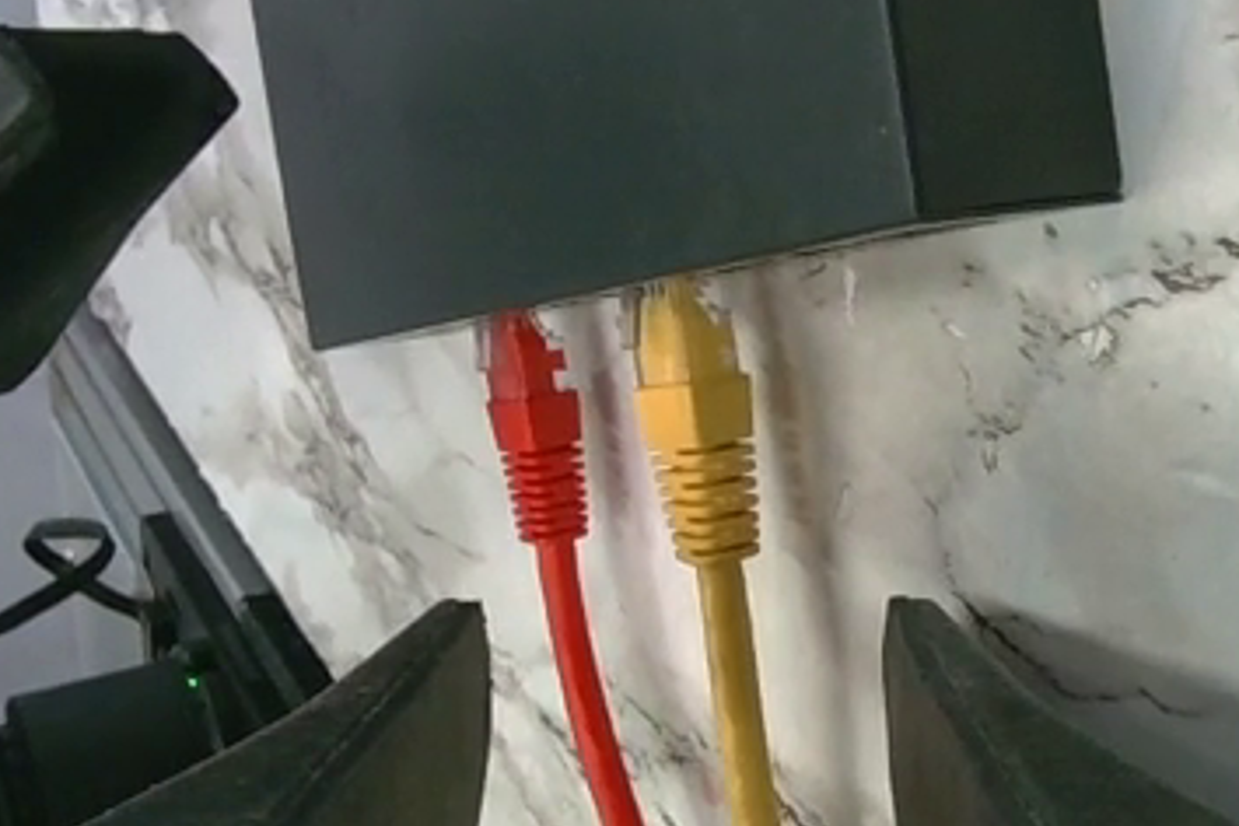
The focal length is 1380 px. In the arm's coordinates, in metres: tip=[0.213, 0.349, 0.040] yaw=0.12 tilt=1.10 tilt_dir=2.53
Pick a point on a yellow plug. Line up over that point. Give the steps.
Yellow plug: at (698, 425)
Going straight down, the gripper lands at: (870, 584)
Gap right in the picture ≈ -0.011 m
Gap up in the picture ≈ 0.019 m
Picture right, in the arm's axes = (cos(yaw), sin(yaw)) = (cos(0.12), sin(0.12)) = (0.993, 0.120)
Picture up, in the arm's axes = (-sin(yaw), cos(yaw)) = (-0.120, 0.993)
Move = gap right × picture right + gap up × picture up = -0.011 × (0.993, 0.120) + 0.019 × (-0.120, 0.993) = (-0.013, 0.018) m
Target = tip + move = (0.213, 0.349) + (-0.013, 0.018) = (0.200, 0.367) m
Length of the move = √((-0.013)² + 0.018²) = 0.022 m
Lined up already (within 0.02 m)? 0.022 ≥ 0.02, so no
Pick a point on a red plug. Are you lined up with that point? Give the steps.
Red plug: at (537, 442)
Going straight down, the gripper lands at: (870, 584)
Gap right in the picture ≈ -0.053 m
Gap up in the picture ≈ 0.009 m
Picture right, in the arm's axes = (cos(yaw), sin(yaw)) = (cos(0.12), sin(0.12)) = (0.993, 0.120)
Picture up, in the arm's axes = (-sin(yaw), cos(yaw)) = (-0.120, 0.993)
Move = gap right × picture right + gap up × picture up = -0.053 × (0.993, 0.120) + 0.009 × (-0.120, 0.993) = (-0.054, 0.003) m
Target = tip + move = (0.213, 0.349) + (-0.054, 0.003) = (0.159, 0.352) m
Length of the move = √((-0.054)² + 0.003²) = 0.054 m
Lined up (within 0.02 m)? 0.054 ≥ 0.02, so no
